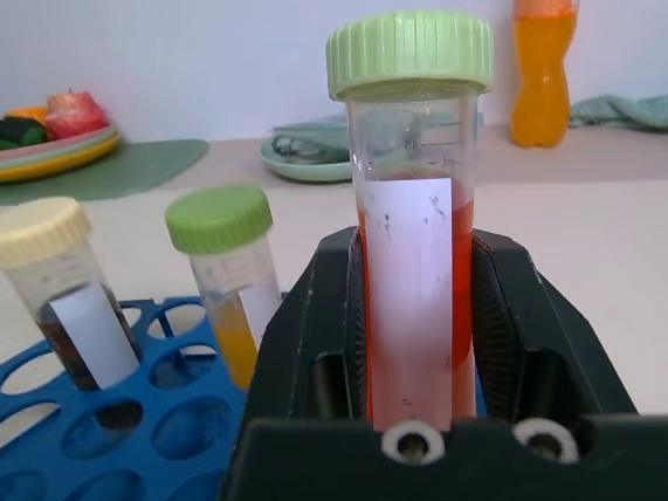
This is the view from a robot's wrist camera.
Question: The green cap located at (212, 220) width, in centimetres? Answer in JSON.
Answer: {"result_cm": 3.4}

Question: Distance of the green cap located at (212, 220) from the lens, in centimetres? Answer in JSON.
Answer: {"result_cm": 14.9}

